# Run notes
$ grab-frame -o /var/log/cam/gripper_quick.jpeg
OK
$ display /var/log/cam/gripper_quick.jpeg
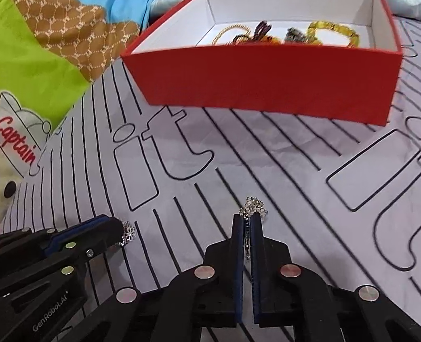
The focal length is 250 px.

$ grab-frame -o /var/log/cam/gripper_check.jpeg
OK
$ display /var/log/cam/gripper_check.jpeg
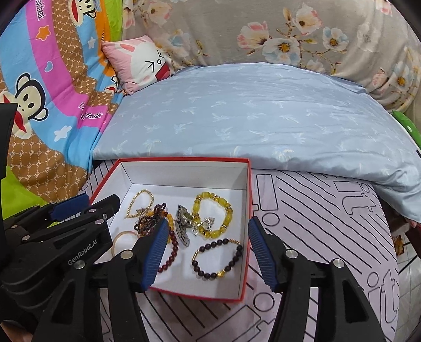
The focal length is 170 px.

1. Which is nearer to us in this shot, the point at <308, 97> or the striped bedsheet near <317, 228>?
striped bedsheet near <317, 228>
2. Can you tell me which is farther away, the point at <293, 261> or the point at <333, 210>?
point at <333, 210>
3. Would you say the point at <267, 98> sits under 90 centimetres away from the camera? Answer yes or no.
yes
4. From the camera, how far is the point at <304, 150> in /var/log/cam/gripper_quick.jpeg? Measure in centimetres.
16.6
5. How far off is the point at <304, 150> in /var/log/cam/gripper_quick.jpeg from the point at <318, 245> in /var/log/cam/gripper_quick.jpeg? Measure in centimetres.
6.8
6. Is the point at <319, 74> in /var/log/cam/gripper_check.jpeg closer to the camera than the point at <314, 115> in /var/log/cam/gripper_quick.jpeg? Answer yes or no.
no
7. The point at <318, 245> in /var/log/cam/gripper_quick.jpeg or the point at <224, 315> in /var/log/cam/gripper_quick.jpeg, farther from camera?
point at <318, 245> in /var/log/cam/gripper_quick.jpeg
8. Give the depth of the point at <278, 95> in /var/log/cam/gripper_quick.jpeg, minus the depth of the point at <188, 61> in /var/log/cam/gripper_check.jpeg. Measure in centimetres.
-71.0
